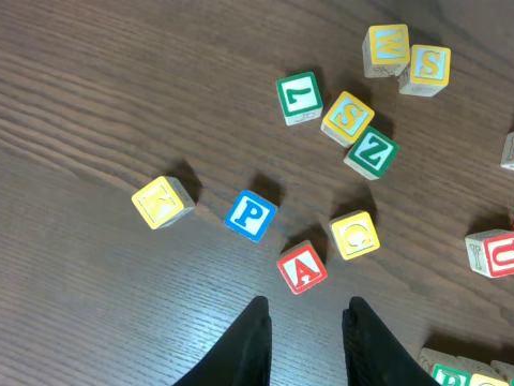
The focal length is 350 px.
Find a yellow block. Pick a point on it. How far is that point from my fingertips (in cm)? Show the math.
Where the fingertips would meet: pixel (301, 316), depth ≈ 9.5 cm
Yellow block: pixel (352, 229), depth ≈ 26.4 cm
Forward = object depth − fingertip depth = 26.4 − 9.5 = 16.9 cm
Right of the fingertips ≈ 3.7 cm
Down from the fingertips ≈ -0.6 cm
Straight-line distance = √(forward² + right² + down²) = √(16.9² + 3.7² + (-0.6)²) = 17.3 cm
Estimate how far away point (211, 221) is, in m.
0.293
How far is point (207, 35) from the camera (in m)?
0.296
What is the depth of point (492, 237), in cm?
26.6
